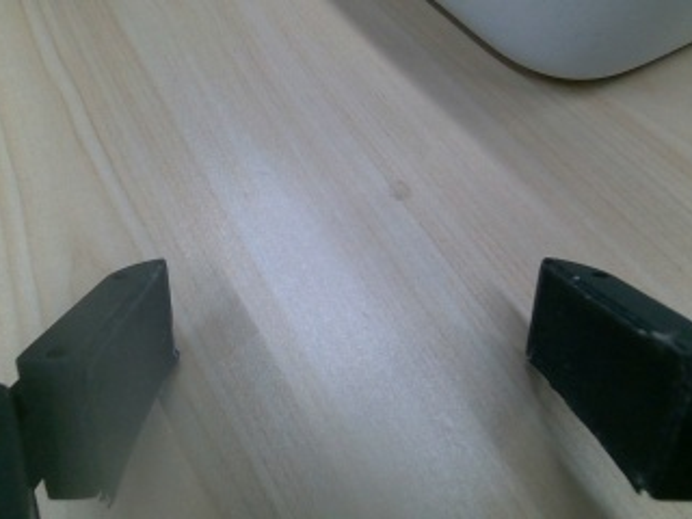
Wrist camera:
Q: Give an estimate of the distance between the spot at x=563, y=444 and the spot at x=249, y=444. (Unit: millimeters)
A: approximately 62 millimeters
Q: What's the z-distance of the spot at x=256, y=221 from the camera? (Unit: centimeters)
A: approximately 11.7 centimeters
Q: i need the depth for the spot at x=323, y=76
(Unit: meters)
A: approximately 0.145 meters
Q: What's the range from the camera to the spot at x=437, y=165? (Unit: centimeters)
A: approximately 12.9 centimeters
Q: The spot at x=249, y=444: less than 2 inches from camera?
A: nope
